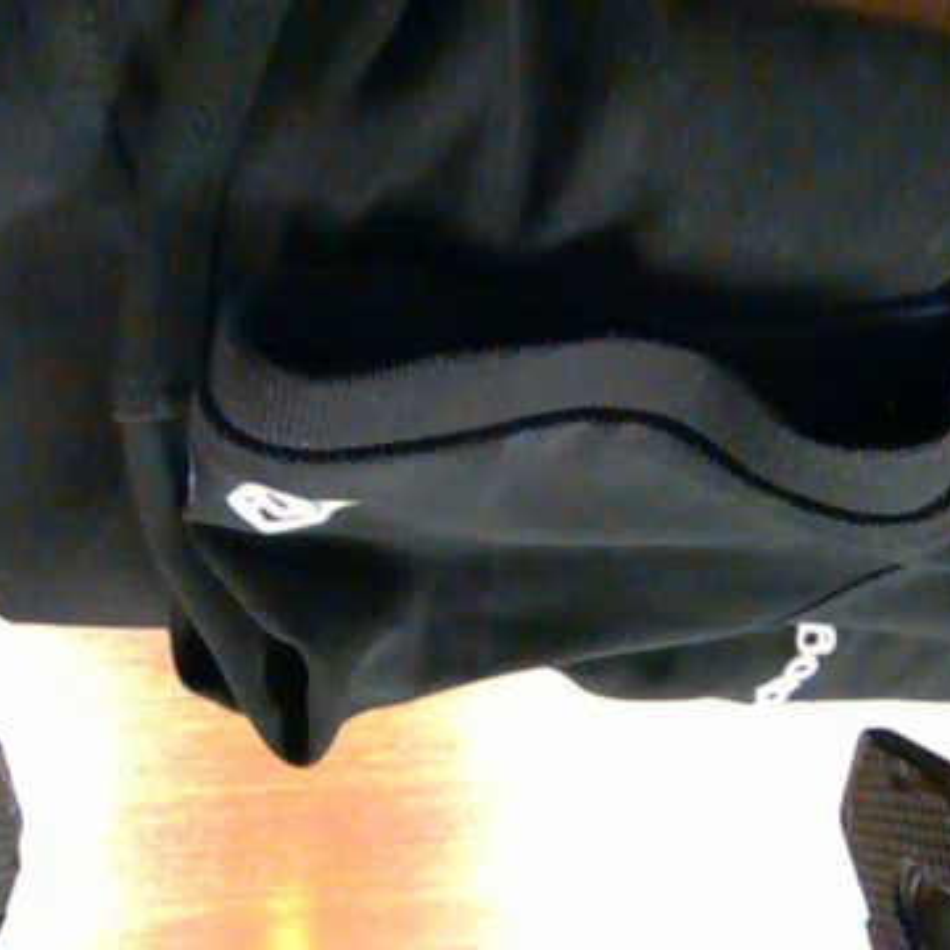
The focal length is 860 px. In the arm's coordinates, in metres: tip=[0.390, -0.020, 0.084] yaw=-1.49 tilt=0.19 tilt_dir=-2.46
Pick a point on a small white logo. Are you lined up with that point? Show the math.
Small white logo: pixel (281, 513)
Going straight down, the gripper lands at: (399, 496)
Error right in the picture ≈ -0.020 m
Error up in the picture ≈ -0.008 m
Picture right, in the arm's axes = (cos(yaw), sin(yaw)) = (cos(-1.49), sin(-1.49)) = (0.081, -0.997)
Picture up, in the arm's axes = (-sin(yaw), cos(yaw)) = (0.997, 0.081)
Move = error right * picture right + error up * picture up = -0.020 * (0.081, -0.997) + (-0.008) * (0.997, 0.081) = (-0.010, 0.019) m
Goal = tip + move = (0.390, -0.020) + (-0.010, 0.019) = (0.380, -0.001) m
Length of the move = sqrt((-0.010)^2 + 0.019^2) = 0.021 m
Lined up (within 0.02 m)? 0.021 >= 0.02, so no
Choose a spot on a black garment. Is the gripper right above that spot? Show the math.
Black garment: pixel (732, 312)
Going straight down, the gripper lands at: (399, 496)
Error right in the picture ≈ 0.064 m
Error up in the picture ≈ 0.016 m
Picture right, in the arm's axes = (cos(yaw), sin(yaw)) = (cos(-1.49), sin(-1.49)) = (0.081, -0.997)
Picture up, in the arm's axes = (-sin(yaw), cos(yaw)) = (0.997, 0.081)
Move = error right * picture right + error up * picture up = 0.064 * (0.081, -0.997) + 0.016 * (0.997, 0.081) = (0.021, -0.063) m
Goal = tip + move = (0.390, -0.020) + (0.021, -0.063) = (0.411, -0.083) m
Length of the move = sqrt(0.021^2 + (-0.063)^2) = 0.066 m
Lined up (within 0.02 m)? 0.066 >= 0.02, so no
